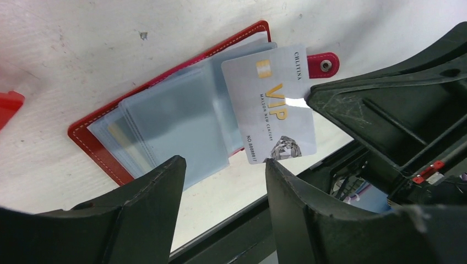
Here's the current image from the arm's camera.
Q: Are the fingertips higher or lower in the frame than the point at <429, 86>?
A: lower
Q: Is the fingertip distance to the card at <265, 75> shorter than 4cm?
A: no
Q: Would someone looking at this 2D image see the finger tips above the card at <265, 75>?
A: no
